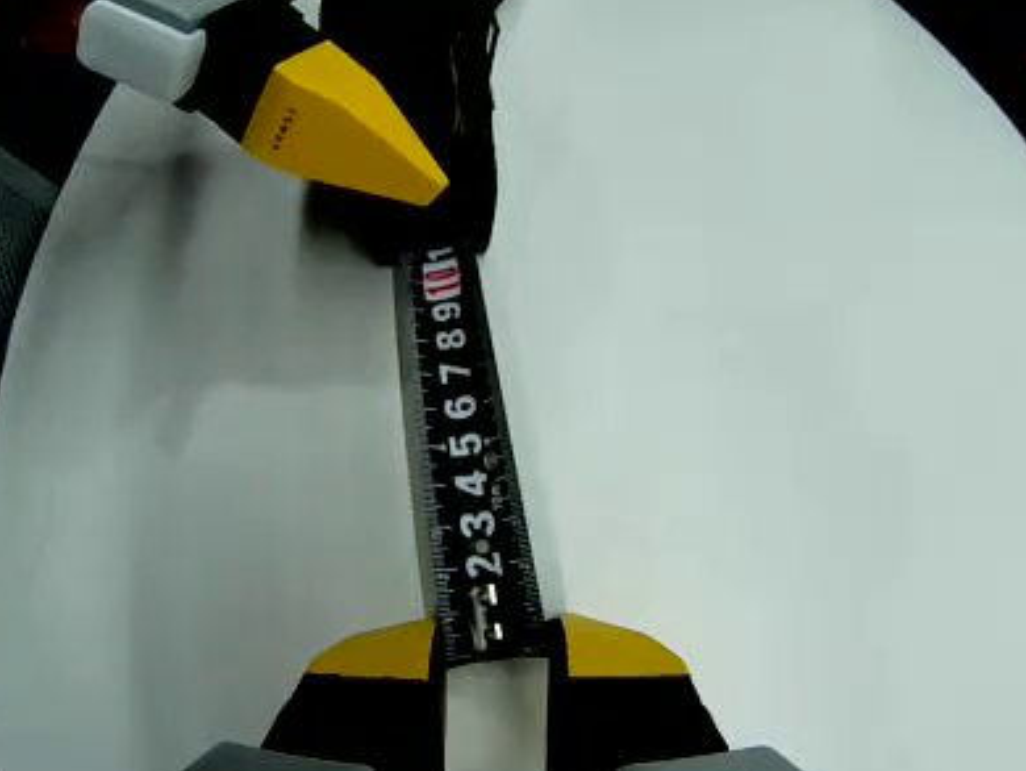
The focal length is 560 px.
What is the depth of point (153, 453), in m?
0.155
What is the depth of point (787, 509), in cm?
13.7
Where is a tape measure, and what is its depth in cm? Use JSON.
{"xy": [472, 522], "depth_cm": 11.5}
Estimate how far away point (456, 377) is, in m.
0.131
